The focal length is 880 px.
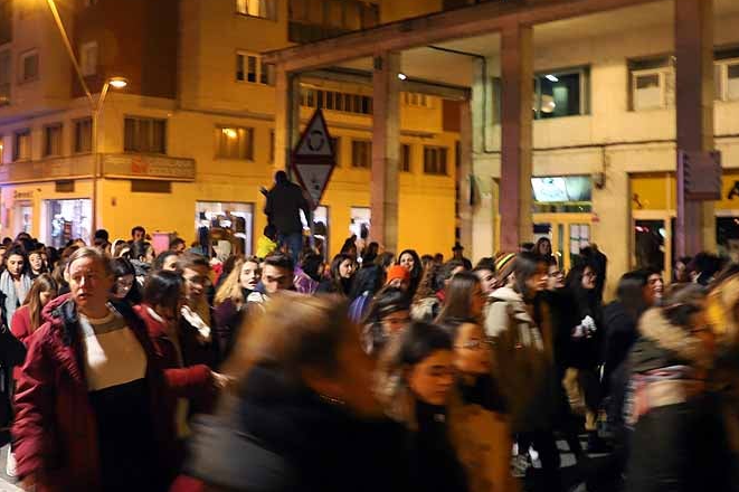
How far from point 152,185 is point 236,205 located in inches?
167

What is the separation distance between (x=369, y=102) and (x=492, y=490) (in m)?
37.2

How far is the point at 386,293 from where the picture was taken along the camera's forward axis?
5.83 m

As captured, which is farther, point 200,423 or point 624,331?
point 624,331

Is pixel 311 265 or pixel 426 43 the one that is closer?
pixel 311 265

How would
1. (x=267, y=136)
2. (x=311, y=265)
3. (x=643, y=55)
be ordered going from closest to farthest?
(x=311, y=265)
(x=643, y=55)
(x=267, y=136)

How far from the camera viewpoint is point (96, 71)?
35.5m

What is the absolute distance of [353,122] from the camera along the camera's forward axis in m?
39.1

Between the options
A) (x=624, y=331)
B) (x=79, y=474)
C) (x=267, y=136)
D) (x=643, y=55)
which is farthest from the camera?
(x=267, y=136)

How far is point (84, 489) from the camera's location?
4.07 meters

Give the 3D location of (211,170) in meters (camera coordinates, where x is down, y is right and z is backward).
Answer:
(-3.18, -6.65, -36.42)

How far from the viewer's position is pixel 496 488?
369cm

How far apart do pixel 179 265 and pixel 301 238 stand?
5.97m

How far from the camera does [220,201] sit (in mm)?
36790

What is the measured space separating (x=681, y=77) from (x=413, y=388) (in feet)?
52.9

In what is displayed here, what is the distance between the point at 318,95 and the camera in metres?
37.0

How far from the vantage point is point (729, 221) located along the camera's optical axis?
20.3 metres

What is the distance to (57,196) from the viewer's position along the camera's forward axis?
3628cm

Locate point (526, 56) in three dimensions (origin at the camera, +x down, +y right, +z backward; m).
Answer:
(-4.31, 3.51, -20.34)

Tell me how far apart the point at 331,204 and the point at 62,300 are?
34736 millimetres

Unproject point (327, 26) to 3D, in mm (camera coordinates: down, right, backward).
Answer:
(-10037, -1950, -39724)

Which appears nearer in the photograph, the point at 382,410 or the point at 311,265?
the point at 382,410

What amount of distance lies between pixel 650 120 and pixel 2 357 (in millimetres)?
18975
